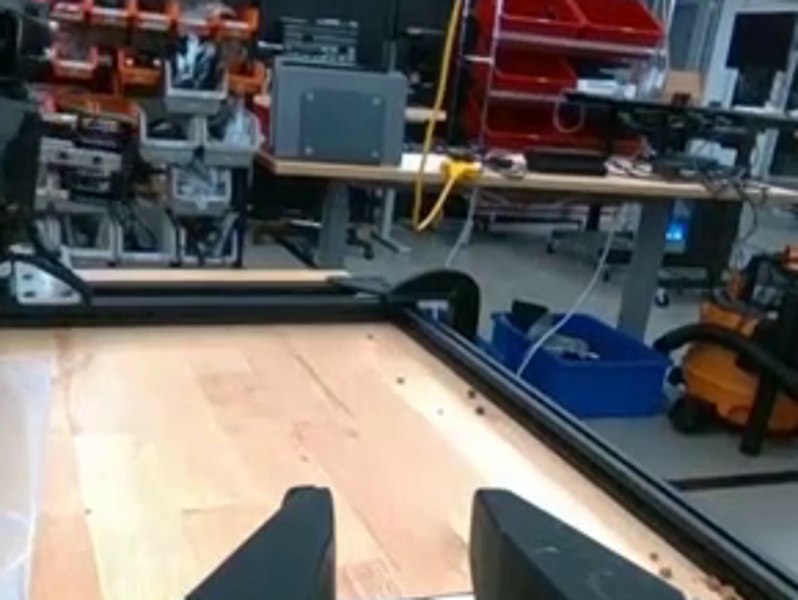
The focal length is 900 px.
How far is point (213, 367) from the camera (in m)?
0.68
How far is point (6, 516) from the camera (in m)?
0.45
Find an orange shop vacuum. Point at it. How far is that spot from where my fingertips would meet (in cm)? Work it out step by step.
Where the fingertips would meet: pixel (405, 523), depth: about 10.9 cm
Orange shop vacuum: pixel (769, 339), depth: about 263.6 cm
Ahead = object depth - fingertip depth = 263.6 - 10.9 = 252.7 cm
Right of the fingertips: about 132.6 cm
Down from the fingertips: about -11.2 cm
Distance = sqrt(ahead^2 + right^2 + down^2) = sqrt(252.7^2 + 132.6^2 + (-11.2)^2) = 285.6 cm
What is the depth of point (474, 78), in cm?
464.3
